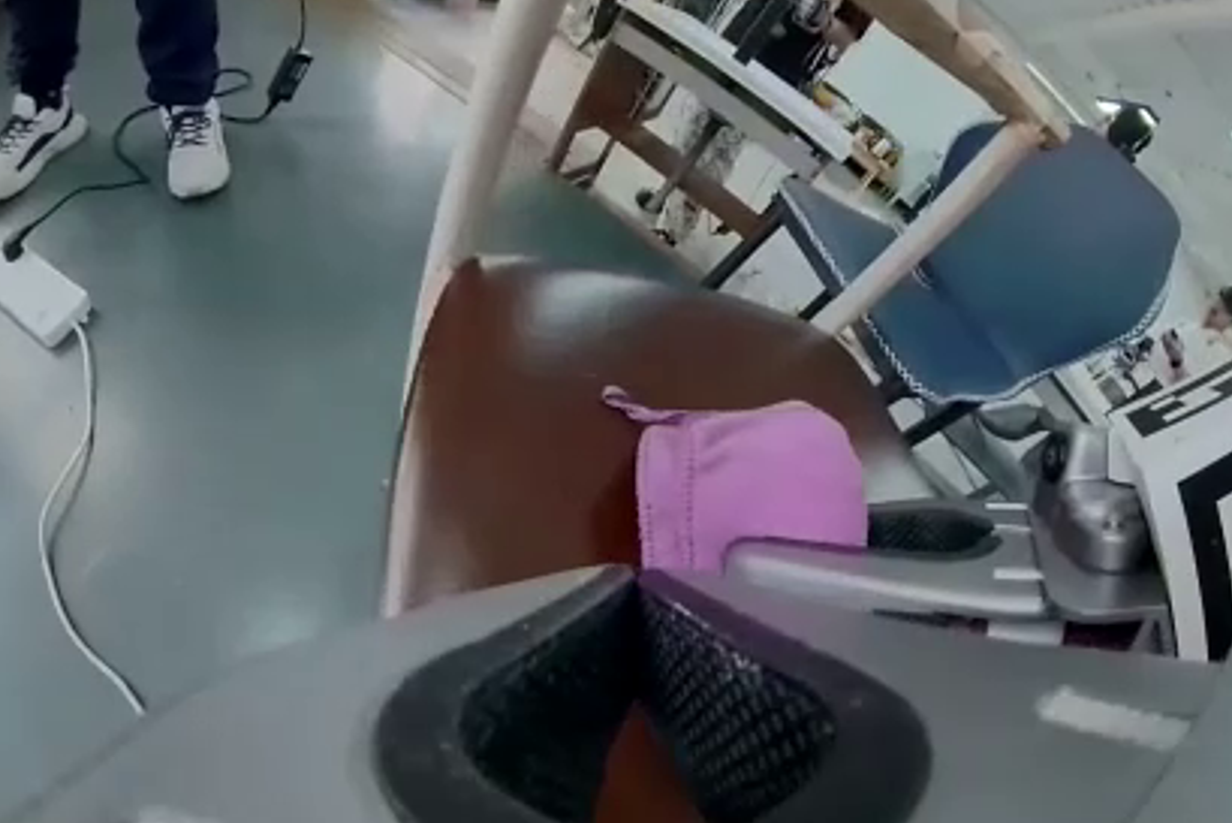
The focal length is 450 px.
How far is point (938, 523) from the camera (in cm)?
14.8
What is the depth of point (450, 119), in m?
1.143
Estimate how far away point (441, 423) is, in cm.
18.4
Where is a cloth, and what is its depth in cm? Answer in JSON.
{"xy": [739, 483], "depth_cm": 15.9}
